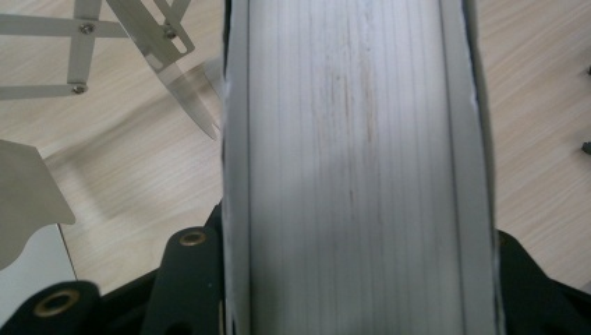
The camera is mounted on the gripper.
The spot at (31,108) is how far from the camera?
Approx. 279 mm.
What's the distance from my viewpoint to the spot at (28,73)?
Approx. 282 mm.
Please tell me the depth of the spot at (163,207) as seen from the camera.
Approx. 276 mm.
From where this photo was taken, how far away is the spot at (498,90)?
Approx. 304 mm.
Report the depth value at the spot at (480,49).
Approx. 306 mm.
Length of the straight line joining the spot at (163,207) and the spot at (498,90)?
Approx. 346 mm.
